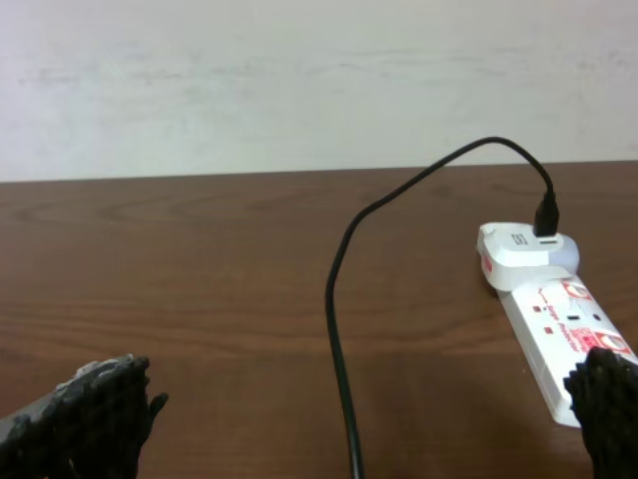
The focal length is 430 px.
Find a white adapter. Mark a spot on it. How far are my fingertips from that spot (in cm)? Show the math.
Where the fingertips would meet: pixel (351, 395), depth ≈ 9.5 cm
White adapter: pixel (561, 323), depth ≈ 29.7 cm
Forward = object depth - fingertip depth = 29.7 - 9.5 = 20.2 cm
Right of the fingertips ≈ 14.5 cm
Down from the fingertips ≈ 2.5 cm
Total distance = sqrt(forward^2 + right^2 + down^2) = sqrt(20.2^2 + 14.5^2 + 2.5^2) = 25.0 cm
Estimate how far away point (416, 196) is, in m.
0.530
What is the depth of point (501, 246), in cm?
33.5
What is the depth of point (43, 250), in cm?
47.9
